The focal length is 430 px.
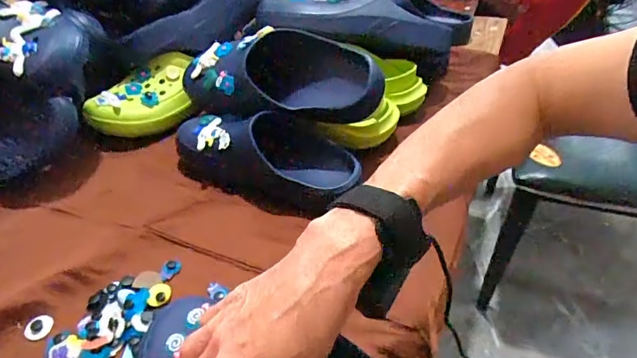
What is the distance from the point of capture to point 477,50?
84.0 cm

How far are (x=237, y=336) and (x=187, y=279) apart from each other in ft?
0.777

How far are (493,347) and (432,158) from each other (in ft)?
2.878

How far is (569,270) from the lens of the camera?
1.172 meters

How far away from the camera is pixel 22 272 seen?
19.03 inches

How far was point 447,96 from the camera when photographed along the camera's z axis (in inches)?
28.18

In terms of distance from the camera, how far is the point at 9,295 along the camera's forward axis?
46.5 centimetres

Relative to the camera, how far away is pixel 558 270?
1178 millimetres

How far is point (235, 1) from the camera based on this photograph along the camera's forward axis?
27.21 inches

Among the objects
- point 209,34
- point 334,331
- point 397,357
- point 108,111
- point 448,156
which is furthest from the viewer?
point 209,34

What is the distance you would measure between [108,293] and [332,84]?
0.346 metres

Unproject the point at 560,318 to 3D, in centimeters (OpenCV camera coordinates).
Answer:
(58.9, 33.8, 107.4)

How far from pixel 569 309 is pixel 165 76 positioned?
3.523 ft

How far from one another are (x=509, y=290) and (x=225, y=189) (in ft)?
2.898

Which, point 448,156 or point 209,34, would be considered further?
point 209,34

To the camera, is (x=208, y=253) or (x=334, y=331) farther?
(x=208, y=253)

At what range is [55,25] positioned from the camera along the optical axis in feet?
1.733

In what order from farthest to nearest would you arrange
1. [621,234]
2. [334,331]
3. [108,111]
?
[621,234], [108,111], [334,331]

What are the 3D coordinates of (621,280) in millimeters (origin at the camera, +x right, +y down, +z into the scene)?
(787, 263, 1146)

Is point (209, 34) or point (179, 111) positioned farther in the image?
point (209, 34)

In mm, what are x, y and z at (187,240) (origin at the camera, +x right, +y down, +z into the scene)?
(-153, 72, 508)

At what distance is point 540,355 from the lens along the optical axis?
99.6 cm

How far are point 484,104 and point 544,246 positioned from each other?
1023mm
